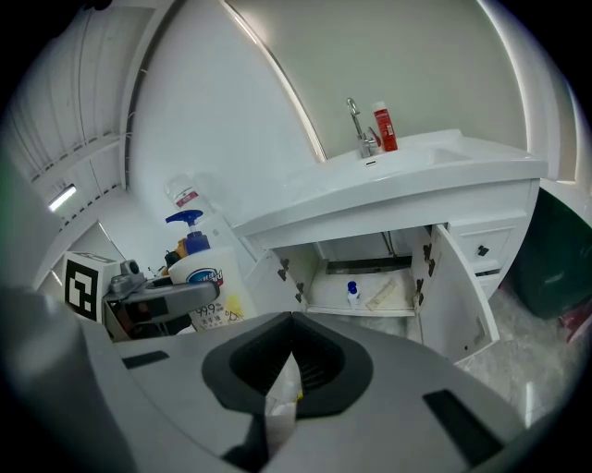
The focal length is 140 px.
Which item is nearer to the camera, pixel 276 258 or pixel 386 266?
pixel 276 258

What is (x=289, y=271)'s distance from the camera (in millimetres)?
645

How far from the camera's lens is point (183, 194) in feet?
3.20

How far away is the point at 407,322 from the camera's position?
1.928ft

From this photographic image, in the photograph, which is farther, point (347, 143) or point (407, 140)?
point (347, 143)

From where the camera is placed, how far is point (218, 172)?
0.96 metres

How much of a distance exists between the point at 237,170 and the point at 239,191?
6.57 inches

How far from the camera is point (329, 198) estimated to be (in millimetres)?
300

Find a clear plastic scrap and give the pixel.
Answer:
(279, 407)

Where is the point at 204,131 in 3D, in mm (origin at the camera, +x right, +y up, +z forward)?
(-668, 818, 779)

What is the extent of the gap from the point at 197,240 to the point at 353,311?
28.28 inches

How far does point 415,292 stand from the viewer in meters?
0.52

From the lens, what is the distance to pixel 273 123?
651 millimetres

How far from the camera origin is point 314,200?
31.6cm

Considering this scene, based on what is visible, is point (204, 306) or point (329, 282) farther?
point (329, 282)

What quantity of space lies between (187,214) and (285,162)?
2.510 ft

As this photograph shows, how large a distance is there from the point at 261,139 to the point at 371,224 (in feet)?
2.64

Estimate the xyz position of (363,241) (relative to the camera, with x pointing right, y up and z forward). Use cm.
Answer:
(45.6, -0.2, 88.1)
